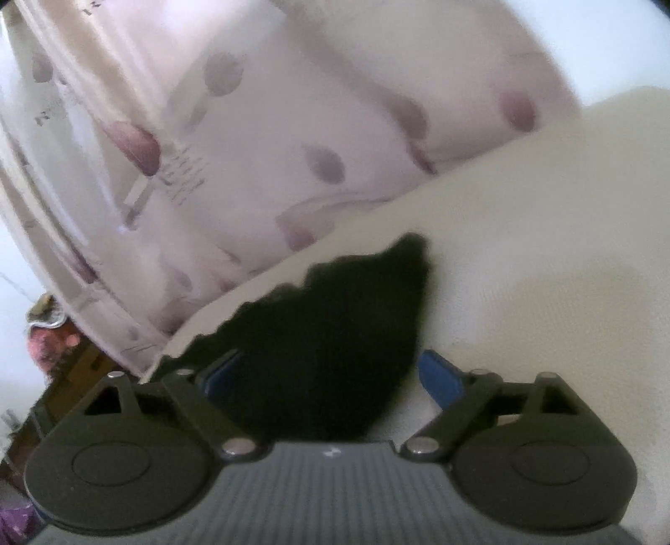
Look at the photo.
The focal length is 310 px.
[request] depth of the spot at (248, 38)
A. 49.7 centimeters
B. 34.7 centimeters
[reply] B
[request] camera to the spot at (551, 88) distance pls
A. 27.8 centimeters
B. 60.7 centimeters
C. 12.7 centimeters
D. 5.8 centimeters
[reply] A
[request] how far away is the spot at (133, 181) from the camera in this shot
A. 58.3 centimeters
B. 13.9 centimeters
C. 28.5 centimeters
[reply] A
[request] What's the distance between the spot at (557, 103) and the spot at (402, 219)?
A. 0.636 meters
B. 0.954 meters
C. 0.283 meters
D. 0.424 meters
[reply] C
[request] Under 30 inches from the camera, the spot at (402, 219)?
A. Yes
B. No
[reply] A
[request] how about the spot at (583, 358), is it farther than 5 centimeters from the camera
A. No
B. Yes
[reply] B
